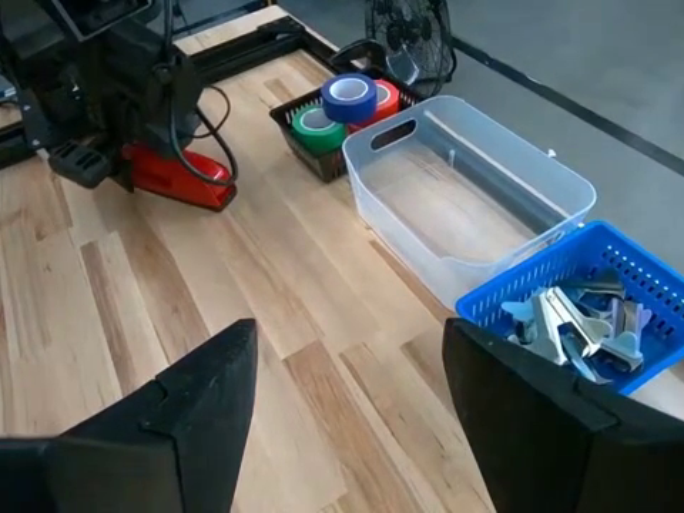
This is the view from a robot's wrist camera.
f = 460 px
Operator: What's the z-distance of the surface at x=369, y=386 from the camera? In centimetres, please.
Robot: About 37.6 cm.
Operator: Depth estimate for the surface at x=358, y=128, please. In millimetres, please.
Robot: About 528 mm.
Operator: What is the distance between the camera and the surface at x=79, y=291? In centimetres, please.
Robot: About 45.9 cm.
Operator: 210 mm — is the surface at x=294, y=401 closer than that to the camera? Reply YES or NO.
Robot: NO.
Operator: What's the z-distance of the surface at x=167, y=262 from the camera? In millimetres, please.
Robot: About 475 mm.
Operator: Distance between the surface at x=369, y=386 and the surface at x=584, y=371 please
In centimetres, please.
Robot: About 16.0 cm.
